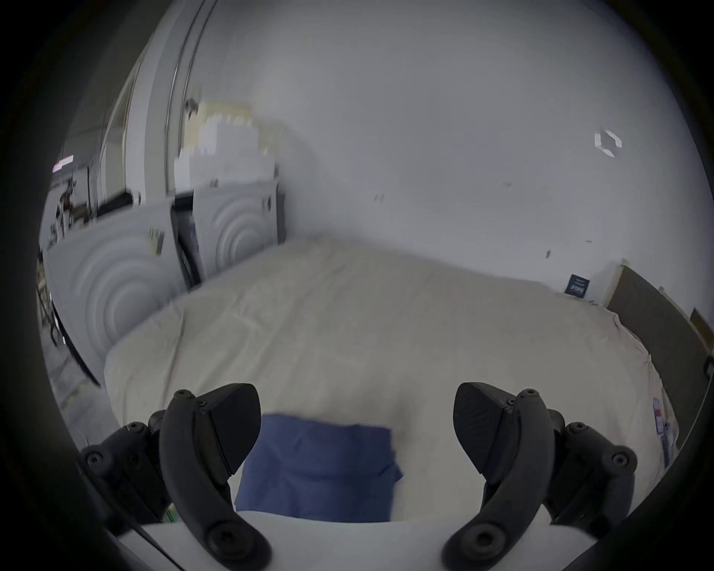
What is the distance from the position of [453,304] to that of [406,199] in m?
0.621

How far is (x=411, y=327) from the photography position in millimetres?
536

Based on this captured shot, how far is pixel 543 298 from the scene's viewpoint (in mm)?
731

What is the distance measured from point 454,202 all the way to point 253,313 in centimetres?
99.0

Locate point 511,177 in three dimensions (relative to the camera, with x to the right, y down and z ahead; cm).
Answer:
(74.4, -52.5, 75.3)

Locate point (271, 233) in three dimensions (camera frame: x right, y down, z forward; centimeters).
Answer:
(-51.2, -31.5, 116.2)

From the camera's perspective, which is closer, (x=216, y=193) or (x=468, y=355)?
(x=468, y=355)

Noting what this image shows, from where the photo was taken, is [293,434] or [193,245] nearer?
[293,434]

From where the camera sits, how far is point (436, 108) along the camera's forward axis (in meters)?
0.730

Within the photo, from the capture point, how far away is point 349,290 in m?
0.682

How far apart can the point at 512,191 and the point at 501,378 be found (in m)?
0.893

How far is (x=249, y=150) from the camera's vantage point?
33.94 inches

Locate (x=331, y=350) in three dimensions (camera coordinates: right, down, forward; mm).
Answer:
(-57, 143, 451)

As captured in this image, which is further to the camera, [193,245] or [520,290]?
[520,290]

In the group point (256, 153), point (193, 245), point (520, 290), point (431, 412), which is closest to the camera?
point (431, 412)

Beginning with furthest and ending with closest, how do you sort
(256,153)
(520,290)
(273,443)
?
(256,153), (520,290), (273,443)

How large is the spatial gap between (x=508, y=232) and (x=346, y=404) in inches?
41.97

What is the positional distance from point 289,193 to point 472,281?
115.8cm

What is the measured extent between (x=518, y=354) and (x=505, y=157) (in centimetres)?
88.8

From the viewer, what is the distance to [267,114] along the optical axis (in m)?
1.003

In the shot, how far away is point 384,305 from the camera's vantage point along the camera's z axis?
0.620 m

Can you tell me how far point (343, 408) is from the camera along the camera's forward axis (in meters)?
0.332

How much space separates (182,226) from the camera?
0.688m
